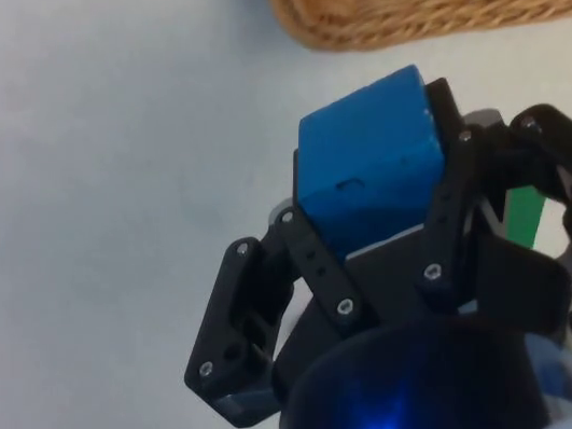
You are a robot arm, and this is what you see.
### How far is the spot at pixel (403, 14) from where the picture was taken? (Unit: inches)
12.0

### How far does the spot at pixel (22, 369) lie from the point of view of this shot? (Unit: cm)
53.9

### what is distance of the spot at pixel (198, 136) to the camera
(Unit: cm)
41.1

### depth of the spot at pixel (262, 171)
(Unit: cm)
42.8

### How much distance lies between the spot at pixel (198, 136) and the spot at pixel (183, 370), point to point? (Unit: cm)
22.6

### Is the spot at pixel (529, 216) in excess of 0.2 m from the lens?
Yes

